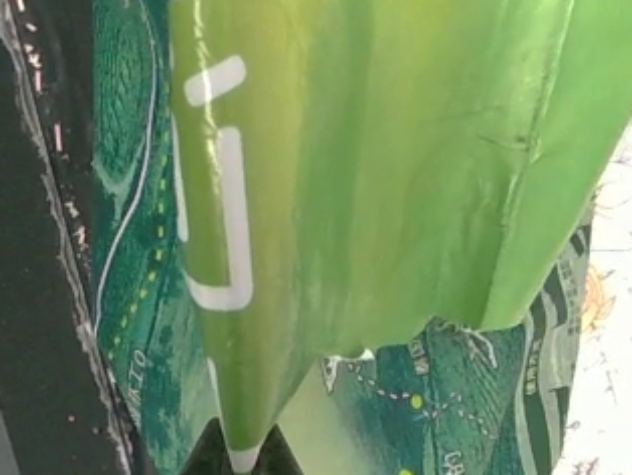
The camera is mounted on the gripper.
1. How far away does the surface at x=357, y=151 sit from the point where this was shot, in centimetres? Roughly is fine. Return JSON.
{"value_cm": 13}
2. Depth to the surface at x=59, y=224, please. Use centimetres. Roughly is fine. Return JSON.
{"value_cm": 31}
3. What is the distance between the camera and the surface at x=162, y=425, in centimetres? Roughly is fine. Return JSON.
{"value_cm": 16}
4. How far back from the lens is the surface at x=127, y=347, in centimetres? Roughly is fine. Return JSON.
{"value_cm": 17}
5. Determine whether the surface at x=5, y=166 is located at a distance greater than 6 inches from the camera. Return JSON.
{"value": true}
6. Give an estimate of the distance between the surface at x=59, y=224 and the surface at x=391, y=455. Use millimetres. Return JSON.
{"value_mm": 199}
